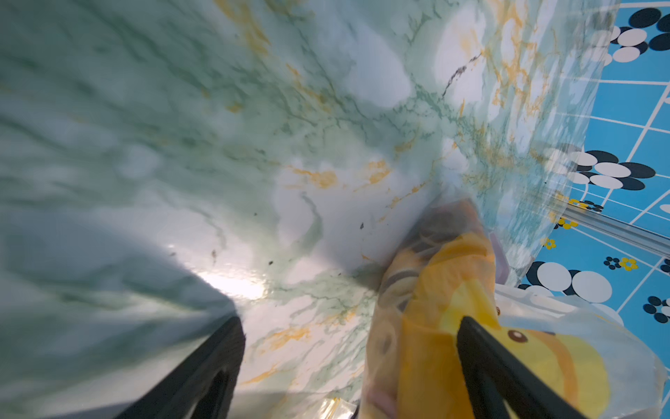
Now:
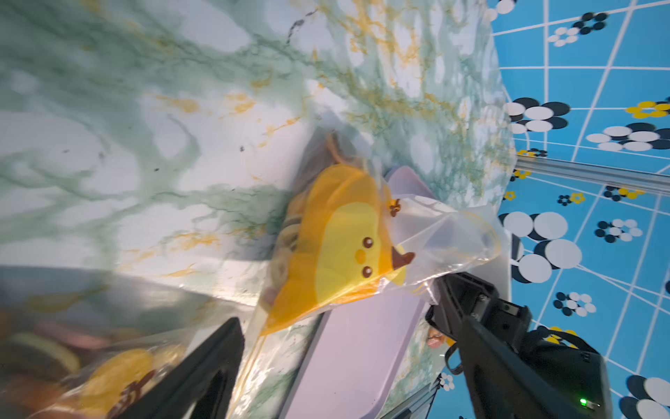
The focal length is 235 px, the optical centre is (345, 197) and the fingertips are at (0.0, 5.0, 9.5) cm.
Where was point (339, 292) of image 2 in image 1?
out of view
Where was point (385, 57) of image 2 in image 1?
[516, 109]
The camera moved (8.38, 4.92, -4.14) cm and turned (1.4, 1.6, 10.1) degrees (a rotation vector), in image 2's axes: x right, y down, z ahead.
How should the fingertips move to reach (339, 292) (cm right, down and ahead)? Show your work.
Match in image 1: out of view, so can't triangulate
Estimated depth ≈ 15.5 cm
Right of the camera ≈ -0.4 cm
Down from the camera ≈ 5.9 cm
From the fingertips = (right, down, depth) - fingertips = (-0.4, 5.9, 15.5) - (0.0, 5.0, 9.5) = (-0.4, 0.9, 6.0) cm
Between the fingers? no
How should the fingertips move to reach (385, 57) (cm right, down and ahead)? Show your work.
Match in image 1: (516, 109)
Lens distortion: small
Without the rotation = (516, 109) rotated by (-1.4, -1.6, -10.1) degrees = (488, 90)
Disparity in x = 488 - 385 = 103 px
Pixels from centre = 488 - 345 = 143 px
Depth = (focal length * move right - pixels from centre * move ahead) / disparity = (235 * 8.38 - 143 * (-4.14)) / 103 = (1969.3 - (-592.02)) / 103 = 2561.32 / 103 = 24.9 cm
Right of the camera ≈ 4.2 cm
Down from the camera ≈ -13.9 cm
From the fingertips = (right, down, depth) - fingertips = (4.2, -13.9, 24.9) - (0.0, 5.0, 9.5) = (4.2, -18.9, 15.4) cm
Between the fingers? no
